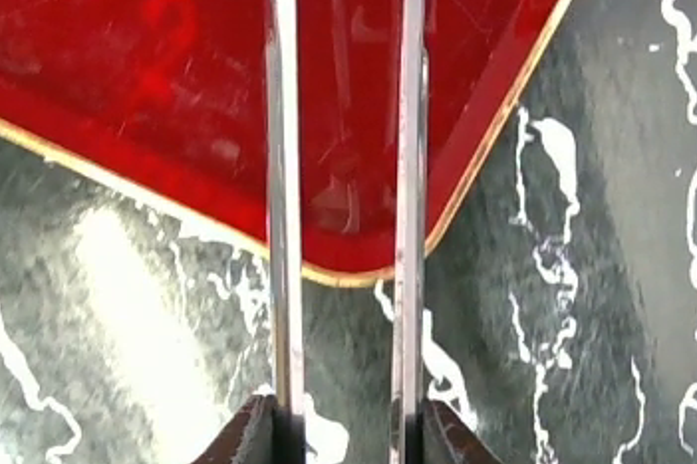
Prompt: how far do the fingers have to go forward to get to the red tray located at [78, 6]
Use centimetres.
Response: 13.4 cm along the approach axis.

Prompt: Which way, and how far, should the hand shift sideways to be centered on the red tray located at [78, 6] in centimetres?
Response: 8.0 cm left, approximately.

